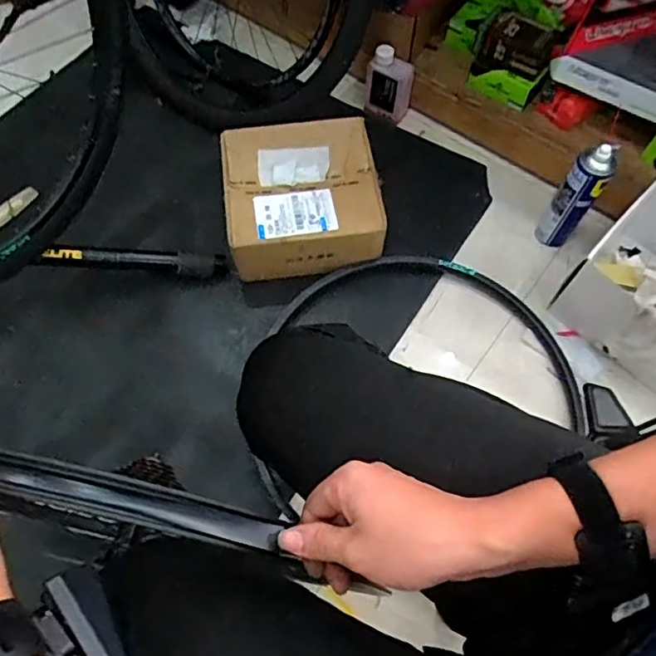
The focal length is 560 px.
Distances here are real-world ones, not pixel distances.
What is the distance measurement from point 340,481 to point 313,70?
3.783 ft

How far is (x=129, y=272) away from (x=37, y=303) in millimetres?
157

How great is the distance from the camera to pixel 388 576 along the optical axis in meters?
0.322

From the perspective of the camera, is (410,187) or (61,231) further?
(410,187)

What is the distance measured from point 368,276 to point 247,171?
295 millimetres

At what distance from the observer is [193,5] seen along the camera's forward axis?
1356 millimetres

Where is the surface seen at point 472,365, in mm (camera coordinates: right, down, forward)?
(264, 69, 1020)

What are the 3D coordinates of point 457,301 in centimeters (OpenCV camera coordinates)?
(24.3, -4.9, 104.9)

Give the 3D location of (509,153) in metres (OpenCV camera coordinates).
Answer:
(0.385, -0.371, 1.182)

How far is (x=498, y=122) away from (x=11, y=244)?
3.108 ft

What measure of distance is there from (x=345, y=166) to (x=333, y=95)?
335 mm

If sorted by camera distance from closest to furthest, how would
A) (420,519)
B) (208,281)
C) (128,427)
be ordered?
(420,519) < (128,427) < (208,281)

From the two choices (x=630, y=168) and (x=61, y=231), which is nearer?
(x=61, y=231)

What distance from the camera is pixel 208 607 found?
0.370m

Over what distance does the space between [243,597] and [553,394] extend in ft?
2.517

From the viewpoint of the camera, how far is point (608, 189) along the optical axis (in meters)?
1.129

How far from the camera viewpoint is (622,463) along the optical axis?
31.0 cm

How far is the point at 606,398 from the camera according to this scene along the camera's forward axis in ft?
3.223

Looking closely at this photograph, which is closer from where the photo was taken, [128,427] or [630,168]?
[128,427]

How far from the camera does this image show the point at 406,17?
108.0 cm

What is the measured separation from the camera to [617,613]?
1.083 feet

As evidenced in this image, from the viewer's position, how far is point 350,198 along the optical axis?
1006mm

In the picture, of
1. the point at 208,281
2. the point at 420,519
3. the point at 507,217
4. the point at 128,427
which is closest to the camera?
the point at 420,519
